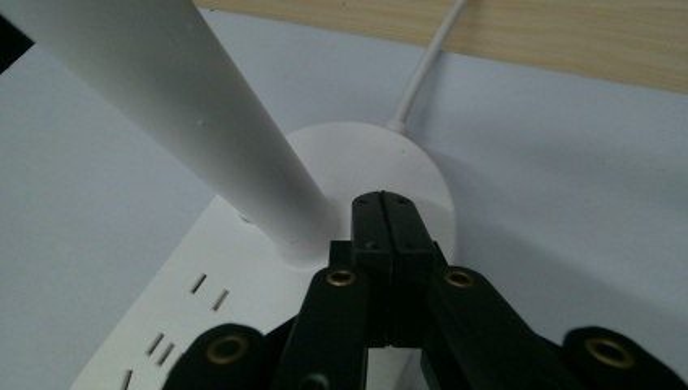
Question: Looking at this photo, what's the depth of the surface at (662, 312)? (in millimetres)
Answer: 110

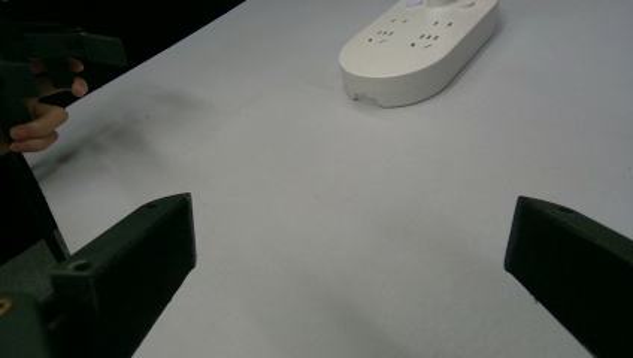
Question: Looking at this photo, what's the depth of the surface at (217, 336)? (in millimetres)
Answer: 177

